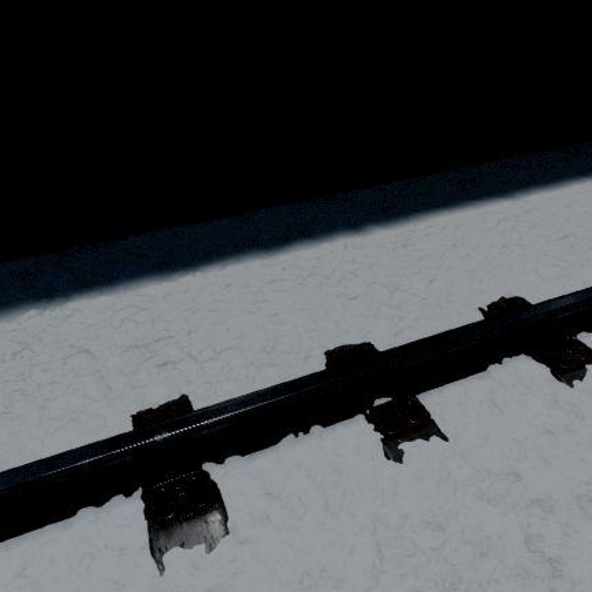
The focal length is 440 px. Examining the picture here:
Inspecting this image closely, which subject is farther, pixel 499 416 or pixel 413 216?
pixel 413 216

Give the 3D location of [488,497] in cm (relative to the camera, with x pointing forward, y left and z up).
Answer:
(157, -62, -66)

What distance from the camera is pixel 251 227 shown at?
2979mm

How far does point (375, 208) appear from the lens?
10.6 ft

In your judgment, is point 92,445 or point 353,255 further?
point 353,255

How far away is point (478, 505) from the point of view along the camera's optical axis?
154cm

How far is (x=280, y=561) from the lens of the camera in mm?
1356

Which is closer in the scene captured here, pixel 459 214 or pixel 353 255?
pixel 353 255

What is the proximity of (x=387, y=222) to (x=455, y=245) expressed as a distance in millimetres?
515

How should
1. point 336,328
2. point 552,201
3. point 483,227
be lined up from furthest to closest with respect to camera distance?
point 552,201, point 483,227, point 336,328

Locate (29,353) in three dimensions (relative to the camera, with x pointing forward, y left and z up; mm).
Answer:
(1921, 1242, -265)

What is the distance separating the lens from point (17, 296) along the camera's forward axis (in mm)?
2306

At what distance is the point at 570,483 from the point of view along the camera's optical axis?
163 cm

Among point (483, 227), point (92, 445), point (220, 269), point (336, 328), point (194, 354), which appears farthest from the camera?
point (483, 227)

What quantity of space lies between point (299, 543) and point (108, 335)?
49.0 inches

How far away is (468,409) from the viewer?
182 cm

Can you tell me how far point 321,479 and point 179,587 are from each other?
551 mm

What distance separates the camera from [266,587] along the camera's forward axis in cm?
131

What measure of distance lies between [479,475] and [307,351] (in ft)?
2.53

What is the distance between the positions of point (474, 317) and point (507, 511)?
908 mm

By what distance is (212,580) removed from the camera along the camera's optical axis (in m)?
1.29

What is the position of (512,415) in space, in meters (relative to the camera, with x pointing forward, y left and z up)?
(1.83, -0.82, -0.45)

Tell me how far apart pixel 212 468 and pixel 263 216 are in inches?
77.3
